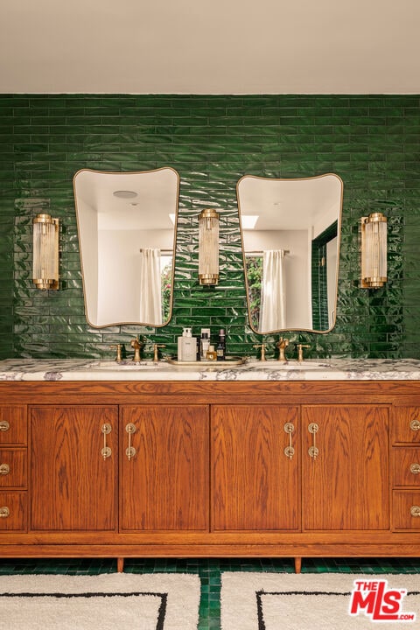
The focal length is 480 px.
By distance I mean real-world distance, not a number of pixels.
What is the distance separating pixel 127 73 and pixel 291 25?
0.98 meters

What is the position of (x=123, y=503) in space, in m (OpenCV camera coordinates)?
(-0.42, 0.91, 2.34)

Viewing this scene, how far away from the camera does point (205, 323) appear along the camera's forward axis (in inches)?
117

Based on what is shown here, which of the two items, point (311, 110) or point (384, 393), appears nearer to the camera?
point (384, 393)

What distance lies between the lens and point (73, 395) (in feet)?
7.74

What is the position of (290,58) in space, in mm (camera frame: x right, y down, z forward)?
(438, -1389, 2623)

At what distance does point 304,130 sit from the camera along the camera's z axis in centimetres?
301

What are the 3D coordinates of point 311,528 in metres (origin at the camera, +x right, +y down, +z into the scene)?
(0.49, 1.03, 2.34)

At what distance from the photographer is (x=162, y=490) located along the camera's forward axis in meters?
2.34

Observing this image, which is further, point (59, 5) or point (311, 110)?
point (311, 110)

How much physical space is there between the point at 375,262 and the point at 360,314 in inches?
13.2

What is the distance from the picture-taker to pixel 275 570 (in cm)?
238

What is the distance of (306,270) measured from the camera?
9.78 feet

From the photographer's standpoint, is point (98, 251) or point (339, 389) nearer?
point (339, 389)

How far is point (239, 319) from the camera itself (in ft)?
9.78

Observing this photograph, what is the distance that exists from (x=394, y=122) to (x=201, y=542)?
2669 mm

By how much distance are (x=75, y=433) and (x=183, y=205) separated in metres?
1.49

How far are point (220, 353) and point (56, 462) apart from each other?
3.44 feet

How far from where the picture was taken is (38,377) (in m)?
2.36

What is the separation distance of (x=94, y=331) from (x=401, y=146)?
222 cm

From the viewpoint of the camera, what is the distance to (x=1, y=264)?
2.99 m
